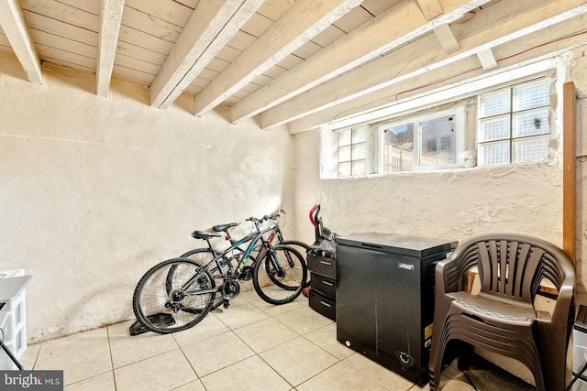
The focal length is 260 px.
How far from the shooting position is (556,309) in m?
1.14

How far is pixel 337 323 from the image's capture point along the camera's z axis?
79.3 inches

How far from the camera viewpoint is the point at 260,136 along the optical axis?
3201 mm

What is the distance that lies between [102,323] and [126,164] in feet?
4.66

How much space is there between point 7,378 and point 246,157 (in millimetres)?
2413

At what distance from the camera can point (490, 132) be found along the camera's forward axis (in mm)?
1959

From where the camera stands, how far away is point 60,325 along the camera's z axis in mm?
2107

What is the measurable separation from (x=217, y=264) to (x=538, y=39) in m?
2.86

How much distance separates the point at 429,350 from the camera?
5.21 ft

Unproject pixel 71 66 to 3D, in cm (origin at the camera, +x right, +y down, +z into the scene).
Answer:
(-181, -105, 212)

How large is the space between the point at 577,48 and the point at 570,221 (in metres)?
0.97

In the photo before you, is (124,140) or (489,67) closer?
(489,67)

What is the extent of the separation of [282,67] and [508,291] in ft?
7.05

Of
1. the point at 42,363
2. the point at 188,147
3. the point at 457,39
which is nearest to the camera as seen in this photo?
the point at 457,39

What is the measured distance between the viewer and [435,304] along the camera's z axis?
5.01 ft

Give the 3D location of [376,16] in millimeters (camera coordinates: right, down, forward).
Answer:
(471, -1020, 1475)

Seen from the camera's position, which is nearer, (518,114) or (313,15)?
(313,15)

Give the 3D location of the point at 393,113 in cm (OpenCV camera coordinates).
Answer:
(96, -80, 251)

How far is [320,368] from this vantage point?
171 cm

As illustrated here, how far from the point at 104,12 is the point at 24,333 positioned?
2257mm

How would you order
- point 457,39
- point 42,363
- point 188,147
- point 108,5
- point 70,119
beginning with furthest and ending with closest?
point 188,147 > point 70,119 > point 42,363 > point 457,39 > point 108,5

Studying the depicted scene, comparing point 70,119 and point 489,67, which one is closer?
point 489,67

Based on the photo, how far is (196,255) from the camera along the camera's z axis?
105 inches
